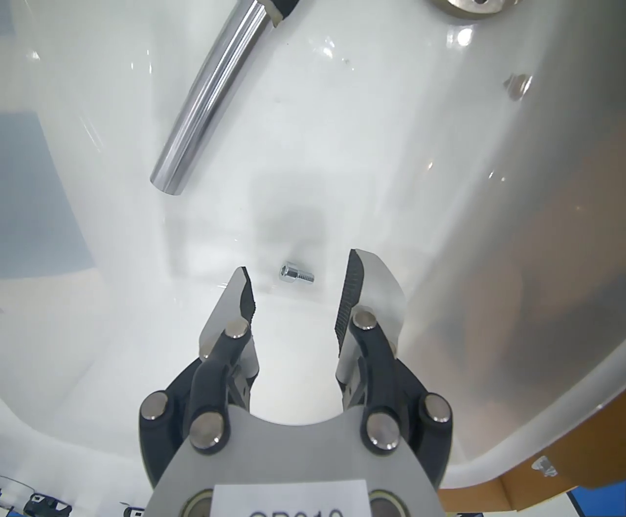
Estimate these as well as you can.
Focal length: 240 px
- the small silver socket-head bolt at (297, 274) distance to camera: 157 mm
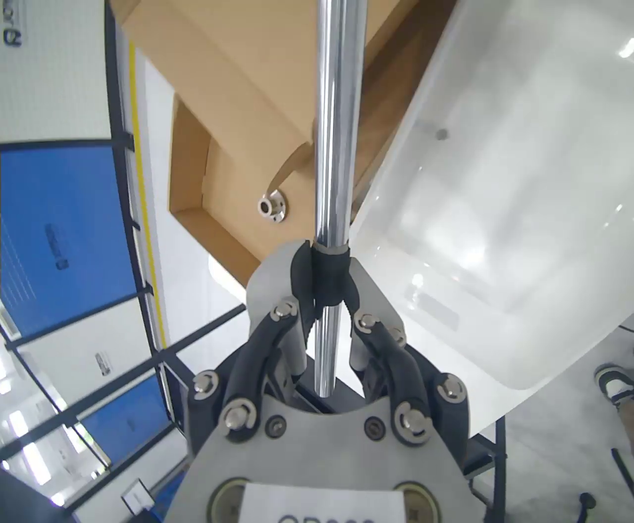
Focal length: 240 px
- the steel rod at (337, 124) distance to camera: 91 mm
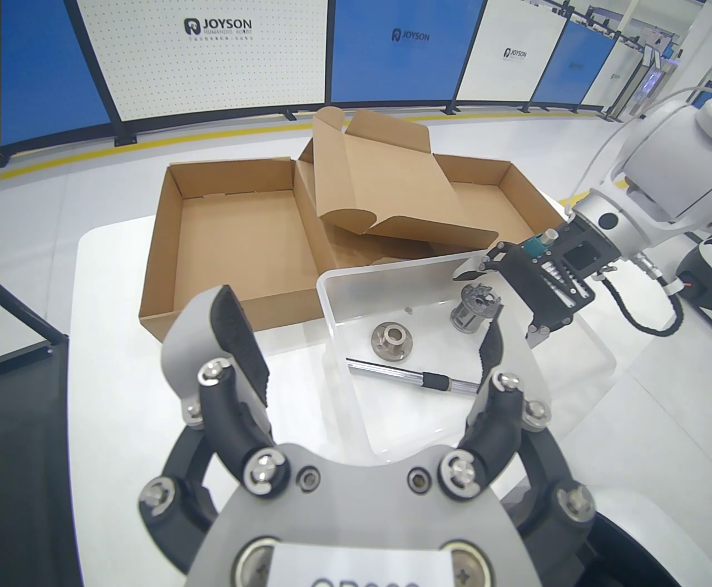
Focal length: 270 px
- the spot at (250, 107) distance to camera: 1790 mm
